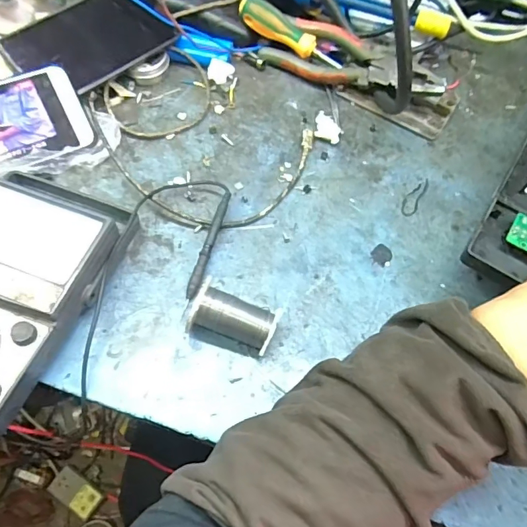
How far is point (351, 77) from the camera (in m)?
0.46
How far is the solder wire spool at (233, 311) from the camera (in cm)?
34.9
